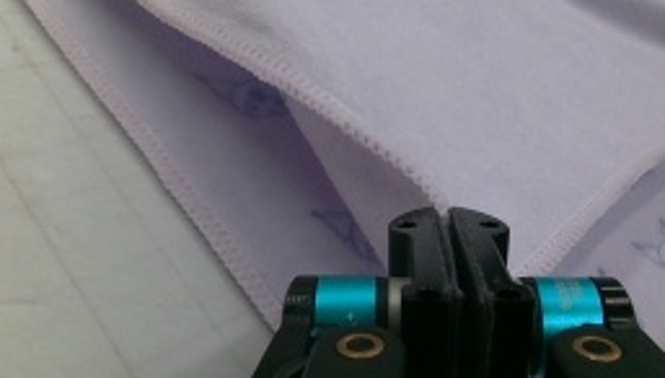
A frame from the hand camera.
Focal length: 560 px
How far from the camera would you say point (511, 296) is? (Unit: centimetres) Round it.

Around 8 cm.

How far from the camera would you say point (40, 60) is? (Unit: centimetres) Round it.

Around 17 cm.

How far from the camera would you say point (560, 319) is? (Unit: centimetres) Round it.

Around 8 cm.

